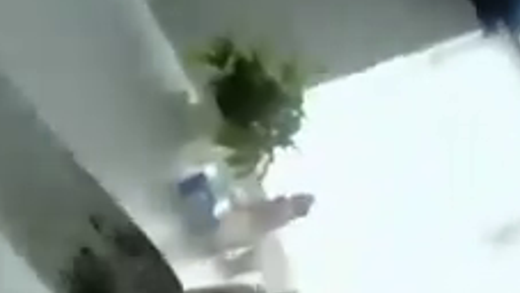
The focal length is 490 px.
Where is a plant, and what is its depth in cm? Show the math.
Location: (257, 94)
Opposite edges: (246, 48), (270, 160)
Apparent span = √((270 − 246)² + (160 − 48)²) = 115 px
Physical span ≈ 28.9 cm
Depth = focal length × physical span ÷ apparent span = 490 × 28.9 ÷ 115 = 123.1 cm
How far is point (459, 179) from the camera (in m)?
2.259
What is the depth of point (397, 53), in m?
2.550
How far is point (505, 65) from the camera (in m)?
2.410
